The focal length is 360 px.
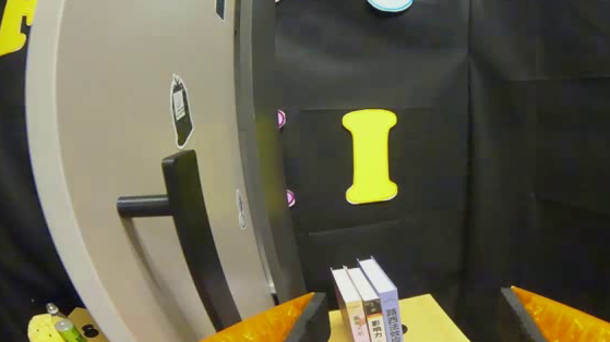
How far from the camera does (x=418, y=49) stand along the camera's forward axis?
1047 millimetres

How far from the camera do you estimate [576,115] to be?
69.0 cm

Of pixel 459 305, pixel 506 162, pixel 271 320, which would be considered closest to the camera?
pixel 271 320

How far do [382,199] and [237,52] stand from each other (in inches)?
31.27

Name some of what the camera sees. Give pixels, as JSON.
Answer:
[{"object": "dark bar handle", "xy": [186, 230]}, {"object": "green bottle", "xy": [72, 337]}, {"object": "shoe cabinet door", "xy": [144, 98]}]

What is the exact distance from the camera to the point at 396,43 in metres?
1.037

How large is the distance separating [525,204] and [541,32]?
1.955ft

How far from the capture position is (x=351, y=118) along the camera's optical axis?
1066 mm

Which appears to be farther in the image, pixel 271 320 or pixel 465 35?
pixel 465 35

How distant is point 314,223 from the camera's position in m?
1.112

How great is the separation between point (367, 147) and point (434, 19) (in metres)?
0.550

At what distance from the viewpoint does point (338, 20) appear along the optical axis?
1.011m

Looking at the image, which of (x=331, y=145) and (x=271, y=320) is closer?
(x=271, y=320)

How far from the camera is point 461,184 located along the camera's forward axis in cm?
113.8

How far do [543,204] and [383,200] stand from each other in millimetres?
499

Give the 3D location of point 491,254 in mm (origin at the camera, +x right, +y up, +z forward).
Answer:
(626, -349, 1091)

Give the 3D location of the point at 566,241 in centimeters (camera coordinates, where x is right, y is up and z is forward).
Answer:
(68.8, -24.1, 76.4)

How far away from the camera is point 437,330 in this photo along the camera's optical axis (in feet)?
2.289
